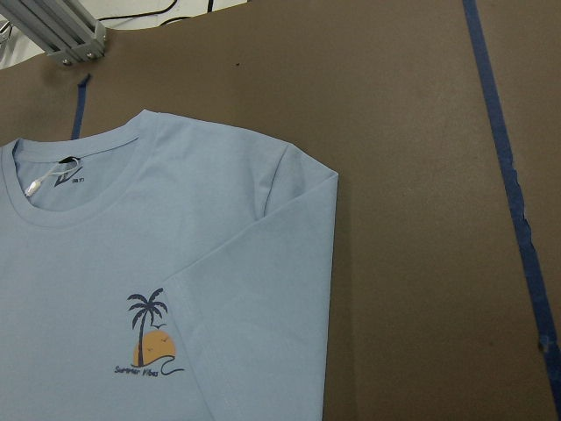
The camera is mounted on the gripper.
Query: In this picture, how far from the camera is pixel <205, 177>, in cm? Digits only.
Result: 36.8
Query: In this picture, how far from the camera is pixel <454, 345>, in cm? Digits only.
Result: 26.9
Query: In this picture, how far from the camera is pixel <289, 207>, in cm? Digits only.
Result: 33.0
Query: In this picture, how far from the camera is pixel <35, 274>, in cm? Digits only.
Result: 38.5
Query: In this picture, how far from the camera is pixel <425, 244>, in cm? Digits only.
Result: 29.6
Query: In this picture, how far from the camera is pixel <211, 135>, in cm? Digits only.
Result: 38.2
